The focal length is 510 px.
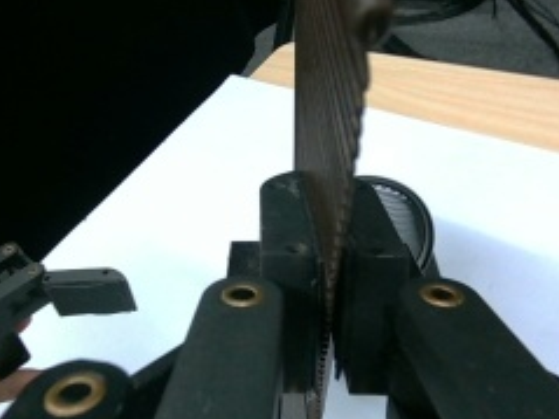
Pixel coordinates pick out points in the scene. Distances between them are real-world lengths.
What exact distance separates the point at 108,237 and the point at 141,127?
78.2 centimetres

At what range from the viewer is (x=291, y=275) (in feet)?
0.263

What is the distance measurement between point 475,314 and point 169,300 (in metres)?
0.382

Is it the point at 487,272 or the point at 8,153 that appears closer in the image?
the point at 487,272

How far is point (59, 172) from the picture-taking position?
3.585 ft

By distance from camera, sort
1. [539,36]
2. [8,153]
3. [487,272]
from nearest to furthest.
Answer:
[487,272] → [8,153] → [539,36]

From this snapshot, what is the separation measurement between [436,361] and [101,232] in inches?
19.52

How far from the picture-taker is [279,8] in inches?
59.62

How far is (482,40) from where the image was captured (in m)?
1.464

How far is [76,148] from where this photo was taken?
1.108 metres

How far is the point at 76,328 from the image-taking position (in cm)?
44.7

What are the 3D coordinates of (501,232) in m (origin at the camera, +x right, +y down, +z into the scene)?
(0.152, 0.016, 0.351)

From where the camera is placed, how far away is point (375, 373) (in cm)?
8.3

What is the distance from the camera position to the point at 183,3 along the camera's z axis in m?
1.248

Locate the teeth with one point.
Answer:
(326, 244)

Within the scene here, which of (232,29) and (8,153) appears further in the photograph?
(232,29)

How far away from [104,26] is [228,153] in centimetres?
74.2

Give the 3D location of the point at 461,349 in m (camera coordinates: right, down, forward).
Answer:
(0.022, 0.017, 0.062)
